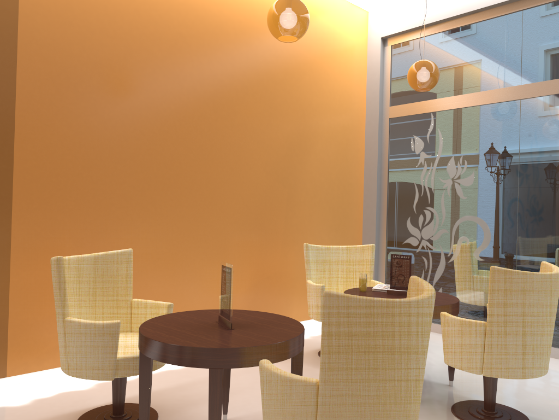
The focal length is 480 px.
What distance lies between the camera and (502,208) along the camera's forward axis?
16.3ft

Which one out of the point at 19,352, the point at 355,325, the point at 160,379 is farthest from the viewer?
the point at 160,379

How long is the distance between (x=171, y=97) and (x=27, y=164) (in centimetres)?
133

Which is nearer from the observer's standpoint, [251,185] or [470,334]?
[470,334]

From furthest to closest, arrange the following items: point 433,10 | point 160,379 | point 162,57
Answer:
point 433,10 > point 162,57 > point 160,379

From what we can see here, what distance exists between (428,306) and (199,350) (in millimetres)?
1016

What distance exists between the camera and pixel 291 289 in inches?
207

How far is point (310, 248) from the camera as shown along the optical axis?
15.1ft

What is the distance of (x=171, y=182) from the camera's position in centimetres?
423

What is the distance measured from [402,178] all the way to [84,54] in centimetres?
374

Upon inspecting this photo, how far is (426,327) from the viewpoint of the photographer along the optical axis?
189cm

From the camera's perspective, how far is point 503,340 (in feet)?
9.35

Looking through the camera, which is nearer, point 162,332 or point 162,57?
point 162,332

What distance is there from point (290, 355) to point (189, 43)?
3078 millimetres

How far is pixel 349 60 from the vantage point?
5889mm

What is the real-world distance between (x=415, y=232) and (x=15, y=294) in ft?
13.6

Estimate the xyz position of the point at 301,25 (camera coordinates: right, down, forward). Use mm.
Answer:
(150, -1246, 3274)

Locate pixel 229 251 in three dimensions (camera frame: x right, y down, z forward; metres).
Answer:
(-0.49, 0.40, 4.67)

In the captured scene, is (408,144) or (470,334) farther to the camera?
(408,144)

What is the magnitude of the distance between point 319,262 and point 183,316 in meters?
2.14

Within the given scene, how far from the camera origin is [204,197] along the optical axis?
447 cm

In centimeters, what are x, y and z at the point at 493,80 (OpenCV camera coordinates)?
(223, -135, 506)

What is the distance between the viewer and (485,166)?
510cm
